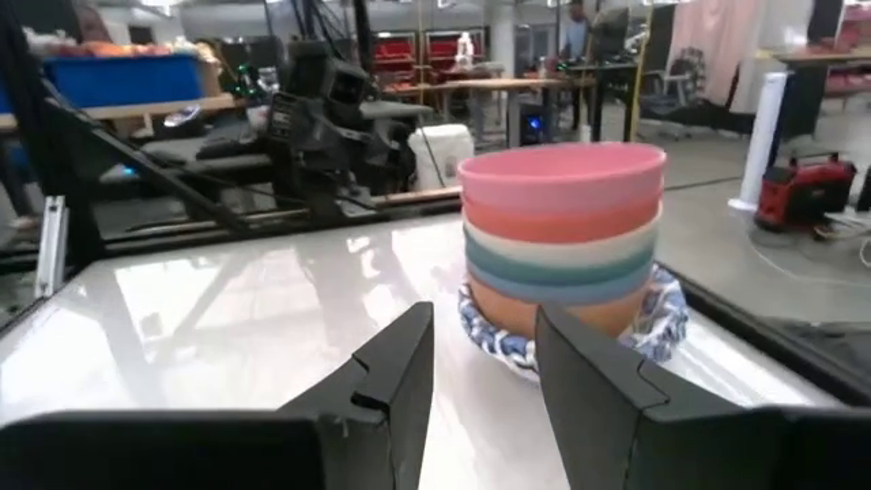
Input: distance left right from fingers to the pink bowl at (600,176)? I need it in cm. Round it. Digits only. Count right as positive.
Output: 8
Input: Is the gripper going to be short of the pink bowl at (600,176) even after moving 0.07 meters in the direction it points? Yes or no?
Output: yes
